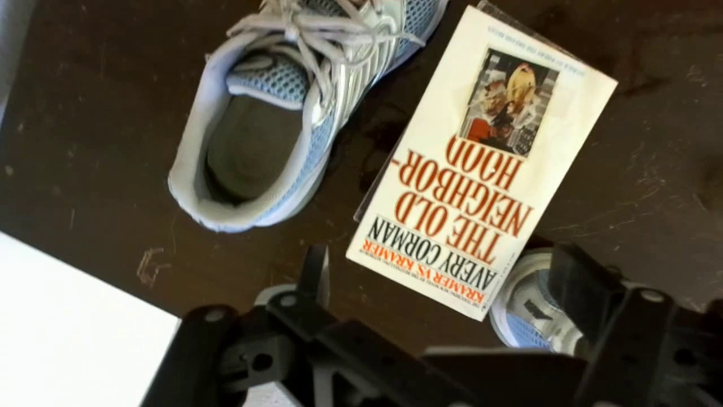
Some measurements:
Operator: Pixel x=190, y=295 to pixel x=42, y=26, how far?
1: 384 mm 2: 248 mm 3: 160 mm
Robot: 2
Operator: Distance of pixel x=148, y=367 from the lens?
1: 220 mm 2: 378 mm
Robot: 2
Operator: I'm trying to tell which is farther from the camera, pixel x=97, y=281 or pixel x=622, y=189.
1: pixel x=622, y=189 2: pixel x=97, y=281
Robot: 2
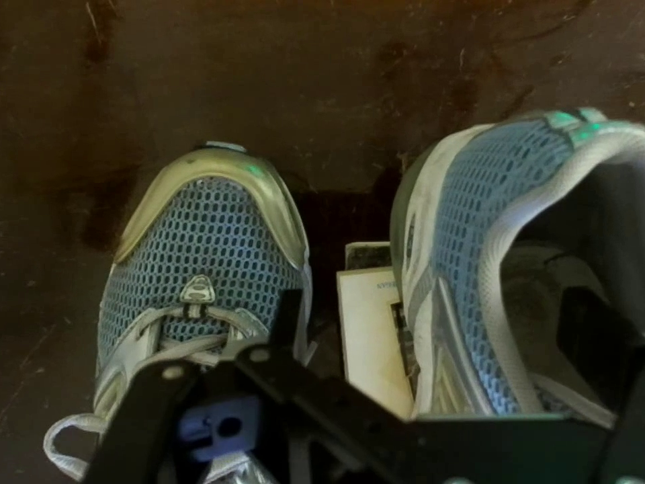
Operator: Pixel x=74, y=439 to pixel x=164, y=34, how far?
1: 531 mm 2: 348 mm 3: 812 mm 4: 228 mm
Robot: 4
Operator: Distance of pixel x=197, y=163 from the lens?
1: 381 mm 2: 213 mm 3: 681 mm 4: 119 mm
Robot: 2
